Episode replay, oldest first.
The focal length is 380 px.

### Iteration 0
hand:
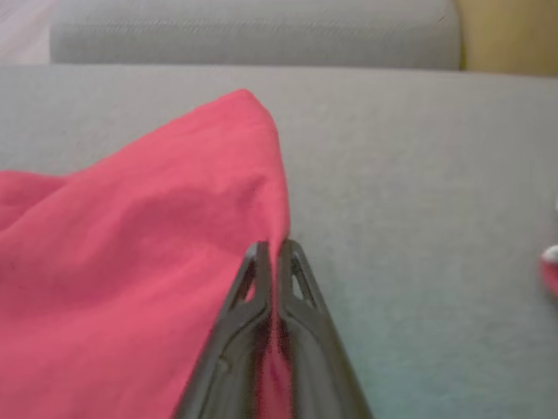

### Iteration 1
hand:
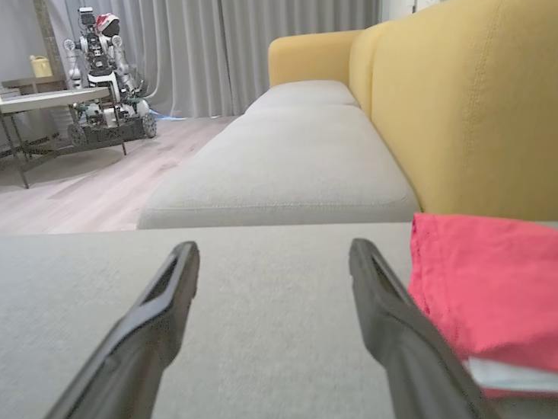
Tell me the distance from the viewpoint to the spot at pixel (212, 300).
345 mm.
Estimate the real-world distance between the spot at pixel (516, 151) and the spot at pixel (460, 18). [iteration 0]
314 mm.
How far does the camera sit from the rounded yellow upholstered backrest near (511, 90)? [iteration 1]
528 mm.
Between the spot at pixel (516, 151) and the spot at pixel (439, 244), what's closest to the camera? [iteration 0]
The spot at pixel (439, 244).
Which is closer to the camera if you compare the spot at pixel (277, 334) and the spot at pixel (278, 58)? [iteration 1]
The spot at pixel (277, 334).
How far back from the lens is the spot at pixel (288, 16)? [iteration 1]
3512 mm.
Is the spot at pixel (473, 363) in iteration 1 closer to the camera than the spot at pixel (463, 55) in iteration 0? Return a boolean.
True
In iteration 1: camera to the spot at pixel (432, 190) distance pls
674 mm.
